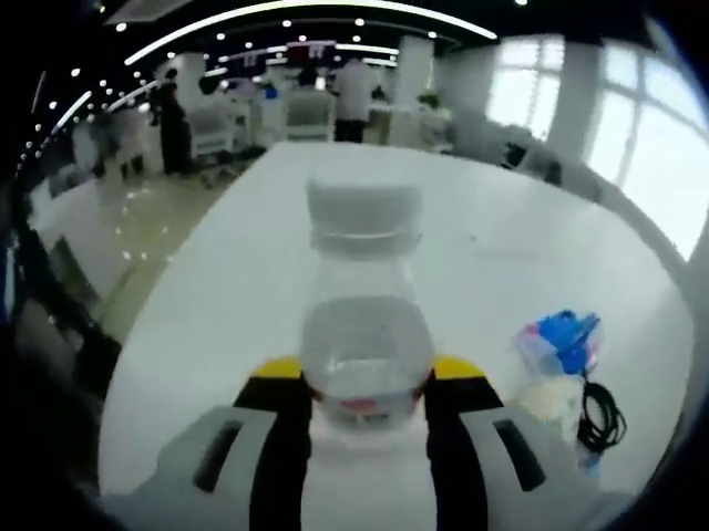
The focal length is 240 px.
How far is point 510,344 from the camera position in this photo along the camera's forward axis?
0.741ft

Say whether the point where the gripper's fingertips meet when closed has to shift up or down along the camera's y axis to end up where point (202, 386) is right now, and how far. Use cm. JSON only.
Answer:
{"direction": "down", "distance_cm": 6.6}

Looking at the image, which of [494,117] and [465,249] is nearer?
[465,249]

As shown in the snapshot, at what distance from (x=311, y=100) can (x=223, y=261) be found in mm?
1963

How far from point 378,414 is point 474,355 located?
17.8 centimetres

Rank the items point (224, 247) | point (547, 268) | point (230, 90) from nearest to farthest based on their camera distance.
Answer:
point (224, 247) → point (547, 268) → point (230, 90)

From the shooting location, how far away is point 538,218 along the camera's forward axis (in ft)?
1.706

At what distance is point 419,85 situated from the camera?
137.72 inches

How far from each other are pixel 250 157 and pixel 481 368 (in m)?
3.056

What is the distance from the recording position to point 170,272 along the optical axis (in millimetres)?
252

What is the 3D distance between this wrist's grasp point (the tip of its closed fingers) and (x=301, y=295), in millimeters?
150

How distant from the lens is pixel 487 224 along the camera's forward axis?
43.9 centimetres

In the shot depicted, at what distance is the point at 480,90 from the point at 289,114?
11.167 feet

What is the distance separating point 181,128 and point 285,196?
284.6 centimetres

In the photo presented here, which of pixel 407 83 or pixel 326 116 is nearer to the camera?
pixel 326 116

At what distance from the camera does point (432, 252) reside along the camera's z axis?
34.2cm

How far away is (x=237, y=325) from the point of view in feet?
0.709

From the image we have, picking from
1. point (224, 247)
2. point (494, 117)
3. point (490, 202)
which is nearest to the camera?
point (224, 247)

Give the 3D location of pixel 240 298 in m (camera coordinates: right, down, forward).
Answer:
(-0.141, 0.043, 0.243)

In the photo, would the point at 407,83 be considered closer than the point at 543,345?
No

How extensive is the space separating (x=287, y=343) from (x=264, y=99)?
3.365m

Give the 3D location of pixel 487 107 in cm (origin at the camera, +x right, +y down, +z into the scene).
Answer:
(207.4, -255.6, 291.3)

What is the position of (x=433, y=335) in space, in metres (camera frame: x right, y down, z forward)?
(0.074, 0.079, 0.233)

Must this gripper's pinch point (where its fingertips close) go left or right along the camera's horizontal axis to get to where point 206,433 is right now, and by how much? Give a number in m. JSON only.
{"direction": "left", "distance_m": 0.046}

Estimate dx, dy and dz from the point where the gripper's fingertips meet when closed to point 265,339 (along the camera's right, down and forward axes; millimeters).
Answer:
(-94, 27, 86)

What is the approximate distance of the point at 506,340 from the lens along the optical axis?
9.09 inches

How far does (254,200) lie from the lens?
414 millimetres
